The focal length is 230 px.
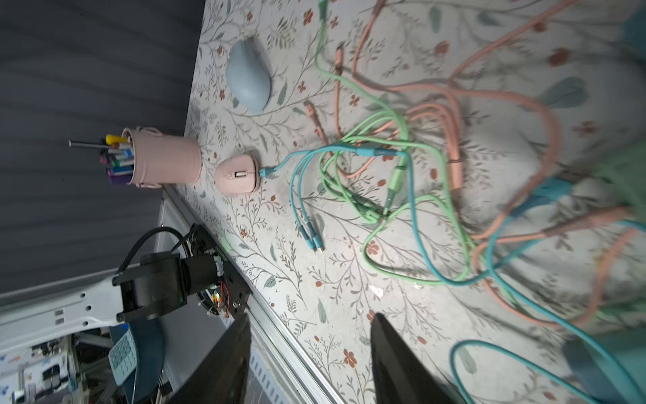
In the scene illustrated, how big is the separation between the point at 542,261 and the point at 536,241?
0.01 m

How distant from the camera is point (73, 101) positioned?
420mm

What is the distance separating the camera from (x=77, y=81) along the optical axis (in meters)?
0.41

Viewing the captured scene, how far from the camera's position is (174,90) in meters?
0.52

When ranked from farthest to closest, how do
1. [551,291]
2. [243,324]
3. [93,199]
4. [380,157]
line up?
[93,199] → [380,157] → [551,291] → [243,324]

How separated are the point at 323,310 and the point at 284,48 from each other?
1.101 ft

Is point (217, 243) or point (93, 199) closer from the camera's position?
point (217, 243)

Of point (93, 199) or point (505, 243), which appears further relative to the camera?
point (93, 199)

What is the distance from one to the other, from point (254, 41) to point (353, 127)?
228mm

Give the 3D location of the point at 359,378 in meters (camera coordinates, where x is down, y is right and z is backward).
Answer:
(0.197, 0.054, -0.265)

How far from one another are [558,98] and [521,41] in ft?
0.15

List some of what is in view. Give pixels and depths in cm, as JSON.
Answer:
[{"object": "pen cup", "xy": [164, 159], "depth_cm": 42.3}]

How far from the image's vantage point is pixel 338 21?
260 mm

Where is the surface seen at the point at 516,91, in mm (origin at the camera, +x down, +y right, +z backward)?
(-75, 154, -170)

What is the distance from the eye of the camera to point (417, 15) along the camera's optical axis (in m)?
0.21

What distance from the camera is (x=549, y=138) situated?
0.528 ft

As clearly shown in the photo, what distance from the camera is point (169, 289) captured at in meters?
0.34

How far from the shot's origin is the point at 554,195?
15.5 centimetres
